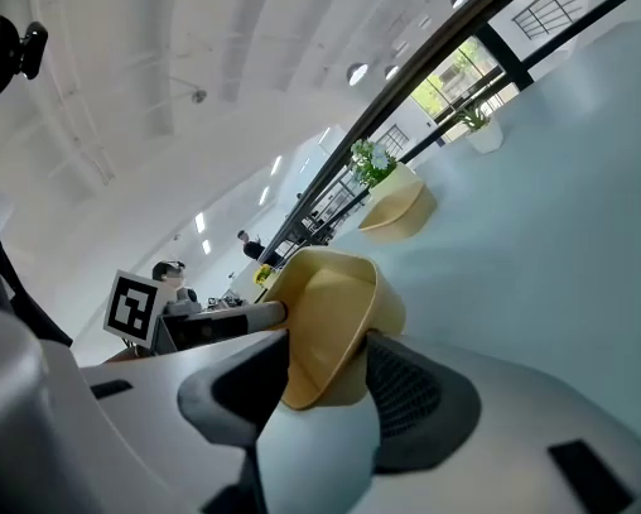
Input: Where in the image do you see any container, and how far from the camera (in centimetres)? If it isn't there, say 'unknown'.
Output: <327, 315>, 15.6 centimeters
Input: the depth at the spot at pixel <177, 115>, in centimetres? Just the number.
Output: 208.3
